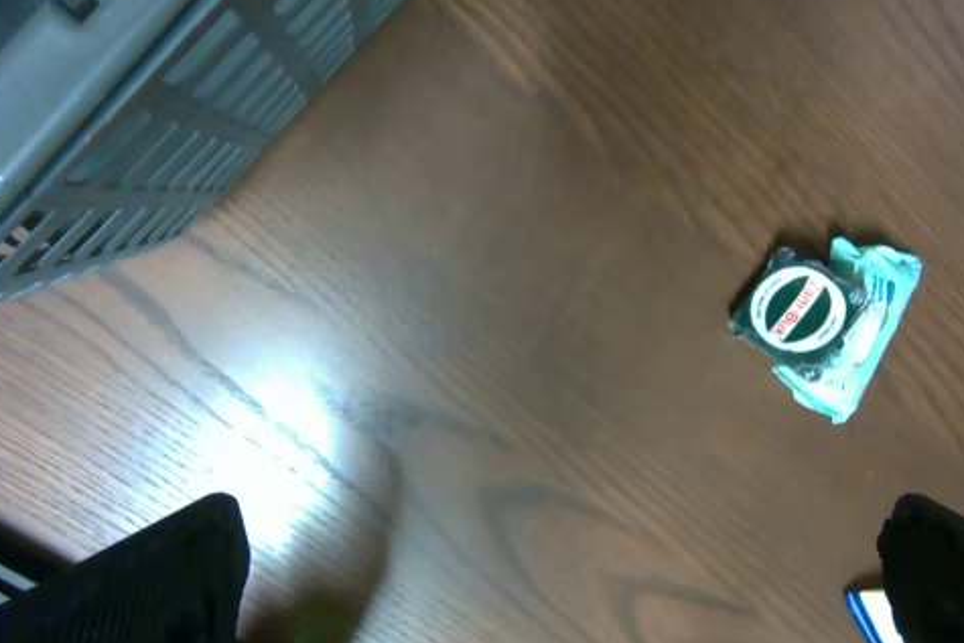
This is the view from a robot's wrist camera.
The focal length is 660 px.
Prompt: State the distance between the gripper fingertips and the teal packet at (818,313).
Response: 0.356 metres from the fingertips.

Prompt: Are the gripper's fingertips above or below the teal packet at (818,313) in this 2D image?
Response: In the 2D image, the gripper's fingertips are below the teal packet at (818,313).

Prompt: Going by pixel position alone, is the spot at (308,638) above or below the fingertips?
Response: The spot at (308,638) appears below the fingertips in the picture.

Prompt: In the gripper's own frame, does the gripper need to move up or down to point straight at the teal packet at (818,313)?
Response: It's down in the gripper's frame.

